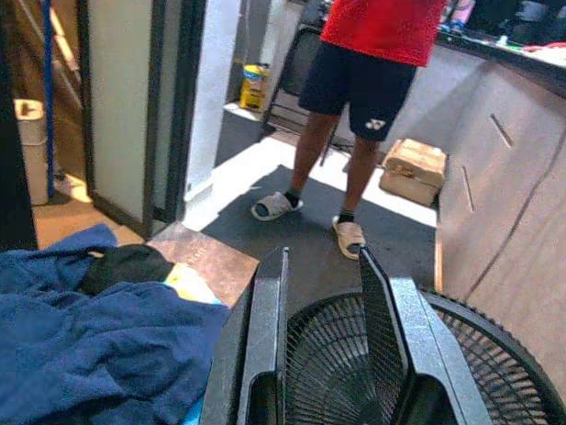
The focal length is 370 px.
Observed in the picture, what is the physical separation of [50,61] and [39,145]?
10.07 inches

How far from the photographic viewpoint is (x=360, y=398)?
0.426 metres

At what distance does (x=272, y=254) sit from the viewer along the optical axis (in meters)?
0.099

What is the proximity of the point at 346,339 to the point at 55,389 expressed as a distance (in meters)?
0.283

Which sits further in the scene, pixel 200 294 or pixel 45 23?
pixel 45 23

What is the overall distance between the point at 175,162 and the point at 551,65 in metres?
1.163

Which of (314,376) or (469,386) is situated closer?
(469,386)

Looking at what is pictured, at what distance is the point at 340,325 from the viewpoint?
423 mm

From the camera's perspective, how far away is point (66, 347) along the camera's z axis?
35.8cm

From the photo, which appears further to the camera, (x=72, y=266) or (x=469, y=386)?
(x=72, y=266)

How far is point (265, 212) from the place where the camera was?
4.902 feet

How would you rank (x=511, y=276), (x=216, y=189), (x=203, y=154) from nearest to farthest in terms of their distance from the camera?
1. (x=511, y=276)
2. (x=203, y=154)
3. (x=216, y=189)

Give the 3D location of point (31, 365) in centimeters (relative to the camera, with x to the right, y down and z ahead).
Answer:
(-22.6, 13.8, 33.4)

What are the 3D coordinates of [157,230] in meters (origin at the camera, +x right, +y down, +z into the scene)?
(-0.433, 0.063, 1.276)

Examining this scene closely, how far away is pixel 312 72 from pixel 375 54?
23.3 cm

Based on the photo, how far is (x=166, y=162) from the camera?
47.37 inches

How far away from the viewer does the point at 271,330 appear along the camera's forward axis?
0.074 m

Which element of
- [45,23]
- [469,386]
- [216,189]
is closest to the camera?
[469,386]

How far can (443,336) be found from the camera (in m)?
0.075

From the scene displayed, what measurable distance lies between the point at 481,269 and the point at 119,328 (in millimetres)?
1003

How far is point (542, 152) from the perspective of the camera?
0.967 m

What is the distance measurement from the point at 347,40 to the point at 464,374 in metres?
1.231

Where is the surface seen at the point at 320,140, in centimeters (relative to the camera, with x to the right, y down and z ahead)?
(14.2, -27.1, 140.5)
